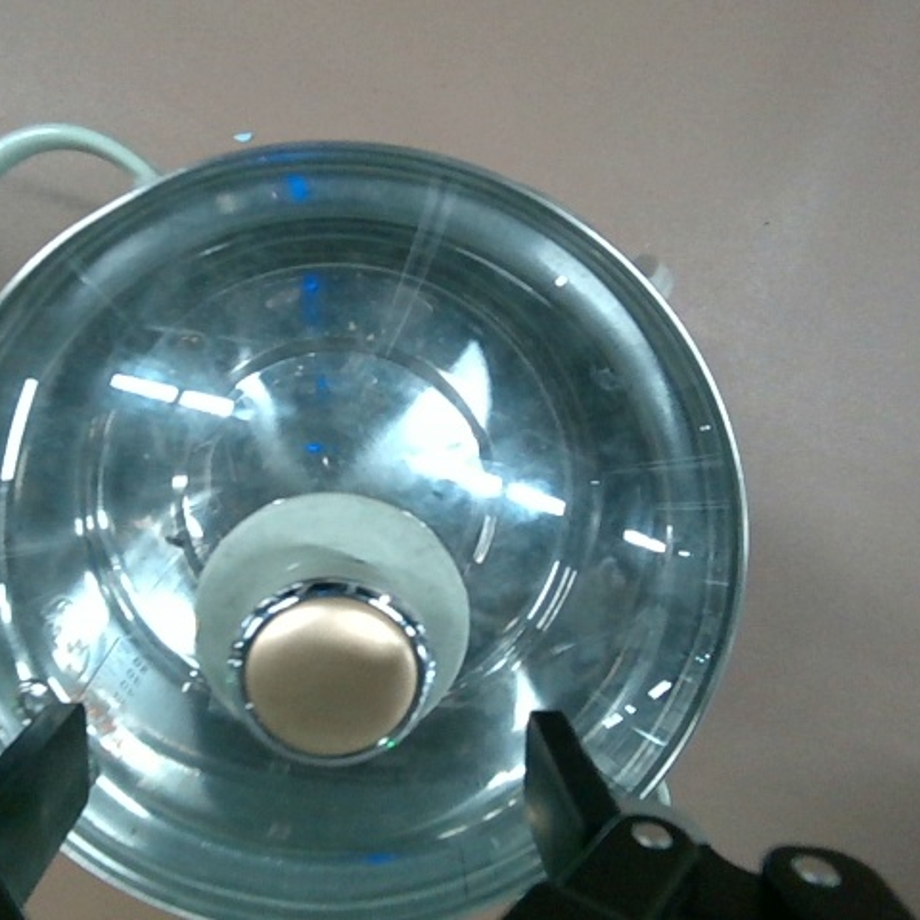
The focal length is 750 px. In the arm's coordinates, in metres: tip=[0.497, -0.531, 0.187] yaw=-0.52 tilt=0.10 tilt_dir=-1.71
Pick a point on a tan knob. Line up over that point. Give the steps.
Tan knob: at (326, 667)
Where the gripper would land: (308, 749)
Offset right in the picture ~ 0.004 m
Offset up in the picture ~ 0.023 m
Picture right, in the arm's axes = (cos(yaw), sin(yaw)) = (cos(-0.52), sin(-0.52)) = (0.868, -0.497)
Picture up, in the arm's axes = (-sin(yaw), cos(yaw)) = (0.497, 0.868)
Move = offset right * picture right + offset up * picture up = 0.004 * (0.868, -0.497) + 0.023 * (0.497, 0.868) = (0.015, 0.018) m
Target = tip + move = (0.497, -0.531) + (0.015, 0.018) = (0.512, -0.513) m
Length of the move = sqrt(0.015**2 + 0.018**2) = 0.023 m
Lined up already (within 0.02 m)? 0.023 >= 0.02, so no
